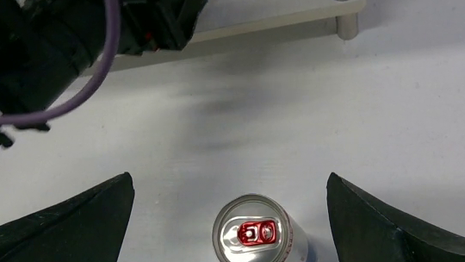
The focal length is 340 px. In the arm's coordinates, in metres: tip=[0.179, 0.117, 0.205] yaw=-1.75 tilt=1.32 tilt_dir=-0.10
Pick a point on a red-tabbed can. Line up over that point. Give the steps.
Red-tabbed can: pixel (259, 243)
Going straight down, the gripper lands at: (271, 218)
Gap right in the picture ≈ -0.008 m
Gap up in the picture ≈ -0.015 m
Picture right, in the arm's axes = (cos(yaw), sin(yaw)) = (cos(-1.75), sin(-1.75)) = (-0.178, -0.984)
Picture up, in the arm's axes = (-sin(yaw), cos(yaw)) = (0.984, -0.178)
Move = gap right · picture right + gap up · picture up = -0.008 · (-0.178, -0.984) + (-0.015) · (0.984, -0.178) = (-0.013, 0.011) m
Goal = tip + move = (0.179, 0.117) + (-0.013, 0.011) = (0.166, 0.128) m
Length of the move = √((-0.013)² + 0.011²) = 0.017 m
Lined up before the move (within 0.02 m)? 0.017 < 0.02, so yes
